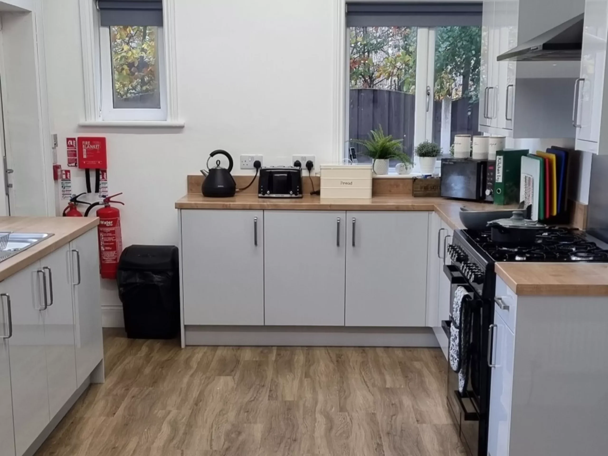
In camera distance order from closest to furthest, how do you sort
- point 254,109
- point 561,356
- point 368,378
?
point 561,356, point 368,378, point 254,109

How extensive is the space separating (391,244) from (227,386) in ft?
4.01

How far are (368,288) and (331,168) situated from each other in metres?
0.76

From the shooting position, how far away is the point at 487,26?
3480 millimetres

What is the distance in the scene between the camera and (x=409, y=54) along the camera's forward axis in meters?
4.21

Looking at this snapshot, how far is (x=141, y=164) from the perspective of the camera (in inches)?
164

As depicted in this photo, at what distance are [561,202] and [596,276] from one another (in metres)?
1.09

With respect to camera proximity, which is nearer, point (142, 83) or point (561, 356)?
point (561, 356)

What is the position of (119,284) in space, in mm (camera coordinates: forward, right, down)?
(3953, -1132, 346)

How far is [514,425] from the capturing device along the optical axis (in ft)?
6.83

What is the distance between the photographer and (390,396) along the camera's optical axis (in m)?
3.24

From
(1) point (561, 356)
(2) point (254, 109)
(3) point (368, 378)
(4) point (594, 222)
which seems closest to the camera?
(1) point (561, 356)

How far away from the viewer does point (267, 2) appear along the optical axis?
398 cm

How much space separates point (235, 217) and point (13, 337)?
1.63 meters

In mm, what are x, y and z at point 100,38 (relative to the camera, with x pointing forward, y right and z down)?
(4141, -1307, -1218)

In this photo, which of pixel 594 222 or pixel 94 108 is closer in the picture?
pixel 594 222

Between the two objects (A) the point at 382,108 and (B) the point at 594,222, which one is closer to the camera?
(B) the point at 594,222

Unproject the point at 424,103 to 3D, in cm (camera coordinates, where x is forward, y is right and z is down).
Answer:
(425, 80, -82)

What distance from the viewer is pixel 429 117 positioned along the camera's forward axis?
426 cm

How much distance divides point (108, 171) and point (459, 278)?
97.7 inches

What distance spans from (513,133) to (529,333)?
1.28 metres

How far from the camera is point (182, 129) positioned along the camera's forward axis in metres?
4.12

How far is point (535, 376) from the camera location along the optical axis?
81.2 inches
